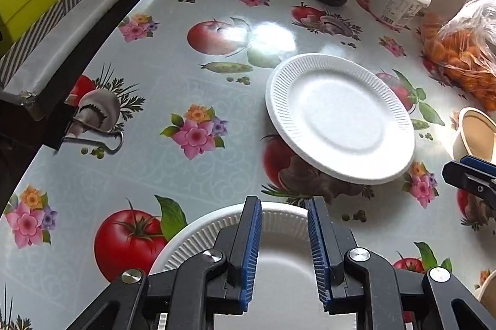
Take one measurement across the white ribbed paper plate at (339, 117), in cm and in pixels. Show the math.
Physical size ≈ 17.4 cm
Edge pixels: (275, 67), (405, 169)
Size in pixels = √((405 - 275)² + (169 - 67)²) = 165 px
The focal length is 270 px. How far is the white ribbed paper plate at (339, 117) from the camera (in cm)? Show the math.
Depth = focal length · physical size / size in pixels = 270 · 17.4 / 165 = 28.5 cm
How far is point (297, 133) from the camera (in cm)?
24.2
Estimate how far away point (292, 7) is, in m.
0.391
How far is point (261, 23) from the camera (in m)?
0.345
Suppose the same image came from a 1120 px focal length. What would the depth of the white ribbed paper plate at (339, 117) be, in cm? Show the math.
Depth = focal length · physical size / size in pixels = 1120 · 17.4 / 165 = 118.1 cm
